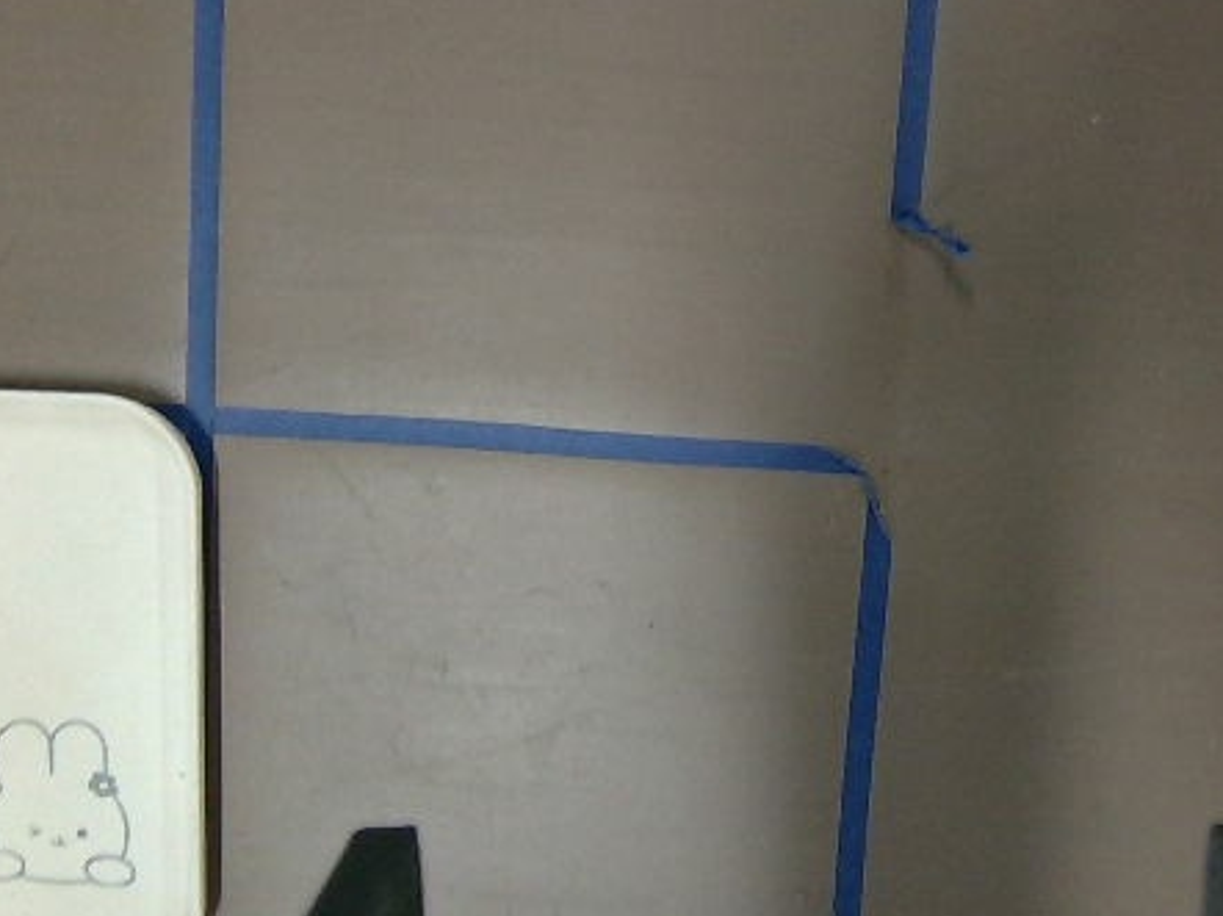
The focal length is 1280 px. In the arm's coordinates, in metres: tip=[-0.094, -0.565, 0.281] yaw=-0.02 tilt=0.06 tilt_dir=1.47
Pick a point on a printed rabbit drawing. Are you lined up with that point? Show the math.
Printed rabbit drawing: pixel (51, 820)
Going straight down, the gripper lands at: (764, 507)
Error right in the picture ≈ -0.264 m
Error up in the picture ≈ -0.111 m
Picture right, in the arm's axes = (cos(yaw), sin(yaw)) = (cos(-0.02), sin(-0.02)) = (1.000, -0.020)
Picture up, in the arm's axes = (-sin(yaw), cos(yaw)) = (0.020, 1.000)
Move = error right · picture right + error up · picture up = -0.264 · (1.000, -0.020) + (-0.111) · (0.020, 1.000) = (-0.266, -0.106) m
Goal = tip + move = (-0.094, -0.565) + (-0.266, -0.106) = (-0.360, -0.671) m
Length of the move = √((-0.266)² + (-0.106)²) = 0.286 m
Lined up (within 0.02 m)? 0.286 ≥ 0.02, so no
